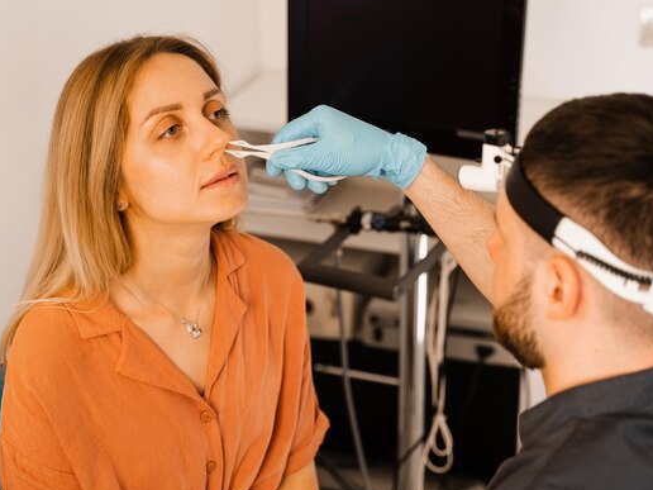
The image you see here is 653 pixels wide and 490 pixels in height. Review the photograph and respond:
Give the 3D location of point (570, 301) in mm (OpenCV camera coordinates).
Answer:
(278, 65, 1244)

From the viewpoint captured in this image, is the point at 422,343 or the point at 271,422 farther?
the point at 422,343

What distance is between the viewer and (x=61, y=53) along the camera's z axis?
229 centimetres

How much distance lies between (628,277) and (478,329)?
1603 millimetres

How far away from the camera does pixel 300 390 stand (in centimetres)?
196

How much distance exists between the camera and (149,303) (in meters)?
1.80

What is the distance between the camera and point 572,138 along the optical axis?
47.3 inches

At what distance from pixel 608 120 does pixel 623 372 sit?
0.96 feet

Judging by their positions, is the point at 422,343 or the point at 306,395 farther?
the point at 422,343

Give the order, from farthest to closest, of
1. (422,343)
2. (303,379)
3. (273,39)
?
1. (273,39)
2. (422,343)
3. (303,379)

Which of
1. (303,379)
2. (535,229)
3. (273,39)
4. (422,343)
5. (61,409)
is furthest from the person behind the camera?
(273,39)

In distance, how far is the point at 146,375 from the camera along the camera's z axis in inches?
67.7

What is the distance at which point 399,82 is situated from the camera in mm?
2385

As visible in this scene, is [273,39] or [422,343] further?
[273,39]

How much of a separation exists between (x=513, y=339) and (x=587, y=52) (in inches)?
64.5

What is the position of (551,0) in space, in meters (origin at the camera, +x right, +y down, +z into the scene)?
(0.57, -0.62, 2.76)

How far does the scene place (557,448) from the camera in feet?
4.05

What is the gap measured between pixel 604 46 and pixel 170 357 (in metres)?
1.53

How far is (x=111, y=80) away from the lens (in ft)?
5.59

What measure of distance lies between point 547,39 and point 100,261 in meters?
1.53

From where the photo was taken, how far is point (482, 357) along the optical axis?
2.80 metres

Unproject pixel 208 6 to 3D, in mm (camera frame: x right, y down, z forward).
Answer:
(-302, -608, 2804)

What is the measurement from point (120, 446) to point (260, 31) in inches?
64.1
